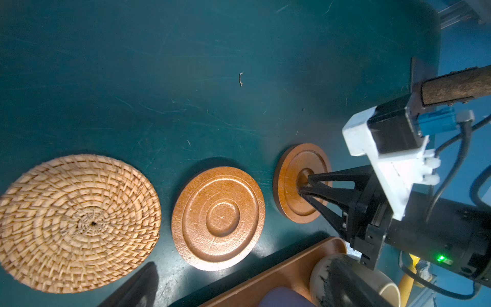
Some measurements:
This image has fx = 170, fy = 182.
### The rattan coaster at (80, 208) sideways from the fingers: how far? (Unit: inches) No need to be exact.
Left 5 inches

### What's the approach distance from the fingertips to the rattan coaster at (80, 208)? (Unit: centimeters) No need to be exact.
~4 centimeters

